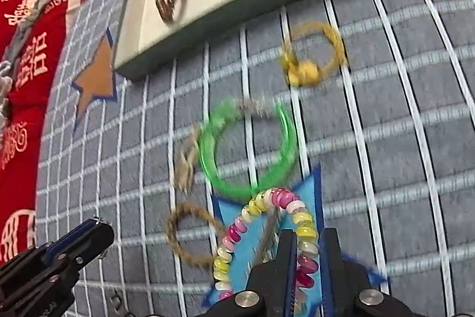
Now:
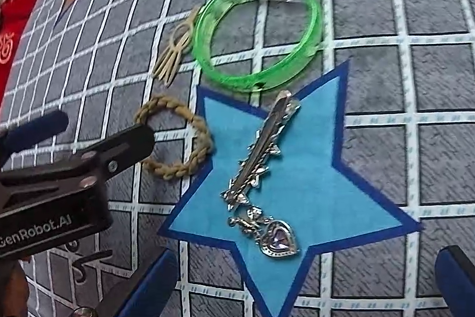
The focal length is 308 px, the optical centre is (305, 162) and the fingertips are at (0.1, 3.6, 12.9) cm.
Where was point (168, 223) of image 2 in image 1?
[208, 298]
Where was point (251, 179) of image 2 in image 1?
[263, 261]
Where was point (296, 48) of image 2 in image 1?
[278, 158]
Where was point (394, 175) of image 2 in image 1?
[364, 247]
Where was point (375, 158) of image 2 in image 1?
[349, 236]
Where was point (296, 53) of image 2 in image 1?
[279, 163]
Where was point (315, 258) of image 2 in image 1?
[317, 310]
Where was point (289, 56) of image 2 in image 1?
[275, 166]
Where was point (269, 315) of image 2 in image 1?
out of view
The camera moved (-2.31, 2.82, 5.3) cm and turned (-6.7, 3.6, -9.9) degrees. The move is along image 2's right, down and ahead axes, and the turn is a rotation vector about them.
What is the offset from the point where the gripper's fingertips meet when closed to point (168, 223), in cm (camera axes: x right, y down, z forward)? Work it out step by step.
Match in image 1: (208, 298)
Lens distortion: too large to triangulate
Estimated depth ≈ 15.9 cm
Right of the camera ≈ -7.7 cm
Down from the camera ≈ 3.4 cm
Offset = (right, down, depth) − fingertips = (-7.7, 3.4, 15.9) − (0.1, 3.6, 12.9) = (-7.8, -0.2, 3.0) cm
Between the fingers? no
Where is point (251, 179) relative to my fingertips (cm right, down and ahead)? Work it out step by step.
Match in image 1: (263, 261)
Lens distortion: too large to triangulate
Estimated depth ≈ 14.7 cm
Right of the camera = (x − centre x) × depth ÷ focal length = (251 − 305) × 14.7 ÷ 308 = -2.6 cm
Down from the camera = (y − centre y) × depth ÷ focal length = (179 − 162) × 14.7 ÷ 308 = 0.8 cm
Offset = (right, down, depth) − fingertips = (-2.6, 0.8, 14.7) − (0.1, 3.6, 12.9) = (-2.7, -2.8, 1.8) cm
Between the fingers? no
